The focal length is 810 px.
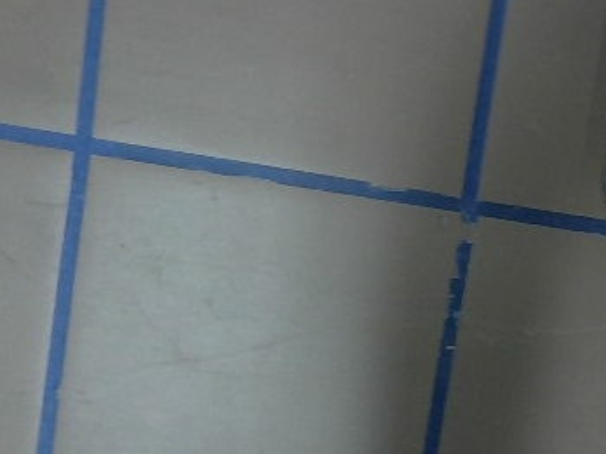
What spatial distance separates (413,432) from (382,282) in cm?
10.0

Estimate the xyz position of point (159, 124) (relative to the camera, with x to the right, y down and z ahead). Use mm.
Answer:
(-87, -63, 499)

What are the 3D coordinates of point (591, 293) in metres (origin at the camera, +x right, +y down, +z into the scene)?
(0.183, 0.042, 0.504)

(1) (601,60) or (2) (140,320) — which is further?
(2) (140,320)

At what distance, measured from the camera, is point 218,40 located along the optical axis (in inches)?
19.32

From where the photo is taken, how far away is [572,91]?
0.487 m

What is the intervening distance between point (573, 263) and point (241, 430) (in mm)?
236

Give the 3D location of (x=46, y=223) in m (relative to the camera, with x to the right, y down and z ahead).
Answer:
(-0.157, -0.002, 0.509)

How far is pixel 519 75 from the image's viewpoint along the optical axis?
487mm

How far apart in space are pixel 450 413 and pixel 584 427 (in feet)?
0.289

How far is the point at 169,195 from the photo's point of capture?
1.655 feet

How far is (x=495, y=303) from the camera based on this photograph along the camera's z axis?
1.664 feet

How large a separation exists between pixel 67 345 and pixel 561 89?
346 mm

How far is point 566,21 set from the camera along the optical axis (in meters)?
0.482

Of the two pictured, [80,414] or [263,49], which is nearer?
[263,49]

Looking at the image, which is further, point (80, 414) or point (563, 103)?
point (80, 414)

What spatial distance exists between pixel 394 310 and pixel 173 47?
0.212 m

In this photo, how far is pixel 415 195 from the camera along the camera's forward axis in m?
0.500

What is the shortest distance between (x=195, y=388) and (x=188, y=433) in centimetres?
3.0

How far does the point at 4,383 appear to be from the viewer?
0.524 metres

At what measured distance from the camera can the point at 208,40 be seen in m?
0.491
